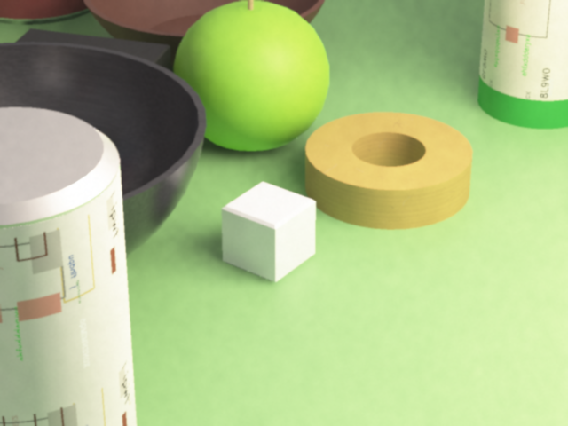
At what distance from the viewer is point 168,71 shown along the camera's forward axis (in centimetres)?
60.8

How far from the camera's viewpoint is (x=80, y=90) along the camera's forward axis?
0.634m

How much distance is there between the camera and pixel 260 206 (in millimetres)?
572

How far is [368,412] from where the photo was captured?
1.649ft

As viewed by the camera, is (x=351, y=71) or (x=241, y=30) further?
(x=351, y=71)

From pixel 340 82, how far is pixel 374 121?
0.084 meters

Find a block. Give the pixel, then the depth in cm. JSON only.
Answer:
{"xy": [268, 231], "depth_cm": 56.2}

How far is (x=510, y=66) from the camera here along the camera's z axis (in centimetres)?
67.8

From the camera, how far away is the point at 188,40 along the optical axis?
2.116 feet

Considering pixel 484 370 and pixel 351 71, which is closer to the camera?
pixel 484 370

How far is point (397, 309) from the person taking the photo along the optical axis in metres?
0.557

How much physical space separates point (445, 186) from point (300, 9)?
20.0 centimetres

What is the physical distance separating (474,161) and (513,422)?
0.616ft

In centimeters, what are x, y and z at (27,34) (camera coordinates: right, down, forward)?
(-11.8, -8.2, 66.9)

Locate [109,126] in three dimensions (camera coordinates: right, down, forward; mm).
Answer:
(-75, -37, 629)

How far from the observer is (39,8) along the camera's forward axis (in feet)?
2.584

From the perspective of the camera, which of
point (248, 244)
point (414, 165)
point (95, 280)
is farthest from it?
point (414, 165)
